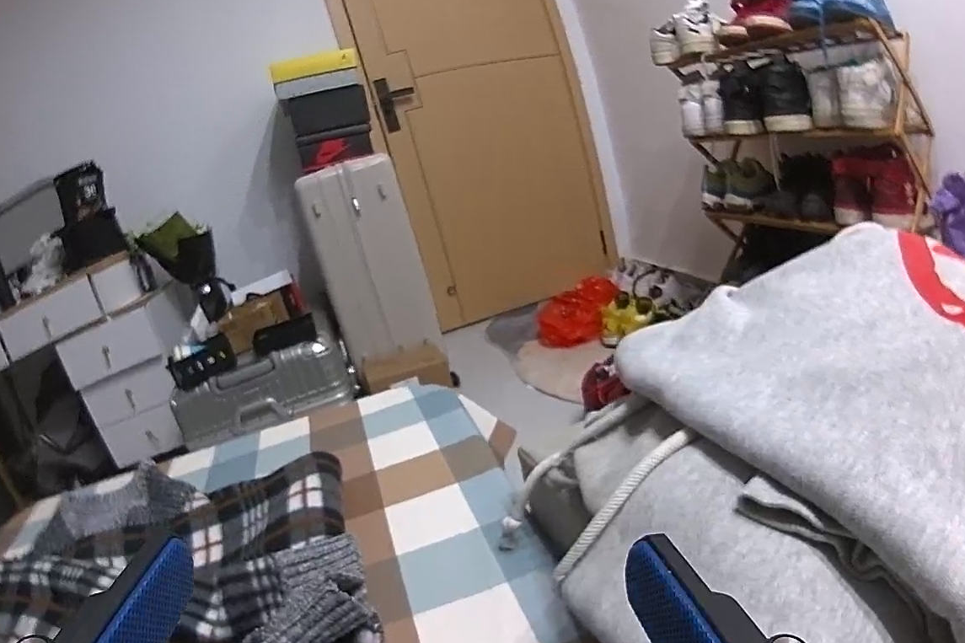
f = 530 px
<question>The tan wooden door is how far from the camera?</question>
<answer>approximately 1.66 m</answer>
<question>How long is the silver hard-shell suitcase please?</question>
<answer>approximately 0.56 m</answer>
<question>What's the minimum gripper opening that fits around the silver hard-shell suitcase?</question>
<answer>approximately 0.27 m</answer>
<question>Estimate depth: the grey ribbed cuff.</question>
<answer>approximately 0.28 m</answer>
